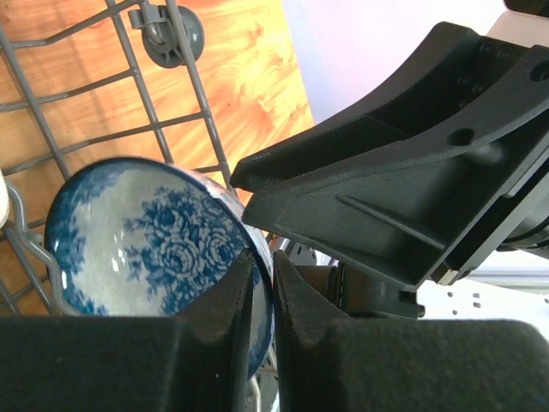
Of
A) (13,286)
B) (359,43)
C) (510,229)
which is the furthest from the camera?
(359,43)

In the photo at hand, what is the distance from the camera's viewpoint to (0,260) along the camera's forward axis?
0.177m

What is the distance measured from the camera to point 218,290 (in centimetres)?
9.8

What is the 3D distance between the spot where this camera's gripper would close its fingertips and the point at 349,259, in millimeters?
35

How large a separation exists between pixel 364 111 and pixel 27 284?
7.43 inches

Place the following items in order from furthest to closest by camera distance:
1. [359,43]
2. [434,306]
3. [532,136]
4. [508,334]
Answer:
[359,43]
[434,306]
[532,136]
[508,334]

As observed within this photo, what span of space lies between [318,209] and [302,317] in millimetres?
65

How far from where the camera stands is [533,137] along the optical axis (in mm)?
129

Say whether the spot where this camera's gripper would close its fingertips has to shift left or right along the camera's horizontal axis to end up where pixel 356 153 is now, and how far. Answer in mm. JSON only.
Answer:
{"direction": "right", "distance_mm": 42}

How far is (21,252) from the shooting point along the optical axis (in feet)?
0.594

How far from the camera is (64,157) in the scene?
212 millimetres

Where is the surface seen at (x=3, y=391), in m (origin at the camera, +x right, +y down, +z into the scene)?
(-0.023, 0.015, 0.030)

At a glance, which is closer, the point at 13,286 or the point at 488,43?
the point at 488,43

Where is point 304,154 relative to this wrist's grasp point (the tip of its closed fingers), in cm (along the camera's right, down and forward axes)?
(1.8, -4.2, 1.2)

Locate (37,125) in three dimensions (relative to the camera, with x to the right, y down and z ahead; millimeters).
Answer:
(-130, -44, 198)

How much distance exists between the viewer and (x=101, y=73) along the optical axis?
0.240 m

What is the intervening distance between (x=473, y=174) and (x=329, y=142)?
0.058 meters

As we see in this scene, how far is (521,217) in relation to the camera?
0.150 meters

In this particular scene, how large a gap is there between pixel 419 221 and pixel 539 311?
13.48 inches

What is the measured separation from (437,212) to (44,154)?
203 mm

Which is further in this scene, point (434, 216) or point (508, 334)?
point (434, 216)

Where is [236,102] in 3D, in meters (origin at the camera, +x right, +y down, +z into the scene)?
(-0.041, -0.109, 0.392)

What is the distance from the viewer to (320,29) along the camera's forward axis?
0.565 metres

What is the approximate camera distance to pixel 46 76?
8.10 inches

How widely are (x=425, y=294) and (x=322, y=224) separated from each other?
0.928 feet

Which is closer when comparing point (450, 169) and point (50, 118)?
point (450, 169)

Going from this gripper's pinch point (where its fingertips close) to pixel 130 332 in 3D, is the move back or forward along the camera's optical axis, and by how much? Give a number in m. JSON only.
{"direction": "back", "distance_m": 0.116}
